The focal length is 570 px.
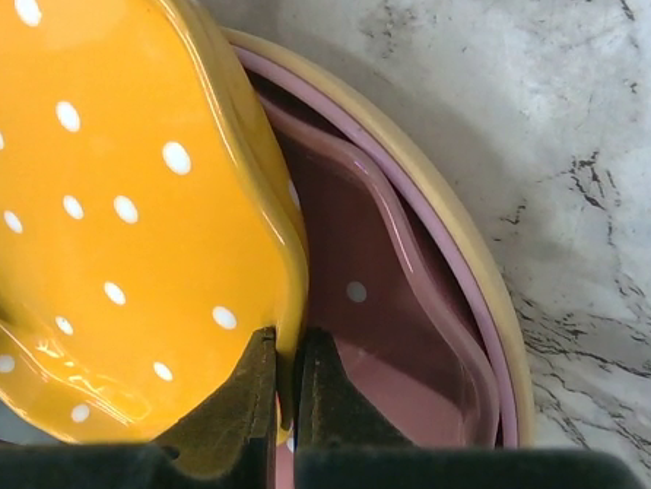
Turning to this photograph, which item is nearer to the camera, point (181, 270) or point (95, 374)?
point (181, 270)

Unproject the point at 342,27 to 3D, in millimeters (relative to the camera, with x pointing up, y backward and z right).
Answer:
(57, -151, 4)

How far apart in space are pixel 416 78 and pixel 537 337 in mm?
75

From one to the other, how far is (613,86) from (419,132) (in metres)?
0.047

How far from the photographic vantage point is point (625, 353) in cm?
13.9

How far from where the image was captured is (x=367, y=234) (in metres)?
0.138

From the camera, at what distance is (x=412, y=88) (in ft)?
0.479

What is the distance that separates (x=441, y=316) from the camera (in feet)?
0.396

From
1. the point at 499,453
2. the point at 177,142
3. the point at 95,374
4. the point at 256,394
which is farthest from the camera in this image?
the point at 95,374

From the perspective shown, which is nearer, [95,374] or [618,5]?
[618,5]

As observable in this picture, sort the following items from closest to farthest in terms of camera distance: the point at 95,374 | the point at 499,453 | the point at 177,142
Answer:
1. the point at 499,453
2. the point at 177,142
3. the point at 95,374

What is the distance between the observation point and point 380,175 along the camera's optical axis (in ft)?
0.391

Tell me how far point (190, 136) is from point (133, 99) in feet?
0.055

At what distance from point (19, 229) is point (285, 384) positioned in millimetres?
107

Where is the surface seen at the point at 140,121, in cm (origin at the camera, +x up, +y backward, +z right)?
(2.8, -13.2, -4.2)

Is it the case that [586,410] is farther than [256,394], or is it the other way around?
[586,410]

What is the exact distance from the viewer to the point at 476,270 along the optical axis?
11.9cm

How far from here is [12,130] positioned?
0.514ft

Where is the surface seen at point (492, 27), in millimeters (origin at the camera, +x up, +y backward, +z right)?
(48, -128, 37)

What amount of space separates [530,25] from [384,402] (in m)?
0.102

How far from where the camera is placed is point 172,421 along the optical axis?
0.192 m

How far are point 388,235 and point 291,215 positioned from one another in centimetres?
2.4

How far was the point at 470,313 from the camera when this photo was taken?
0.405ft
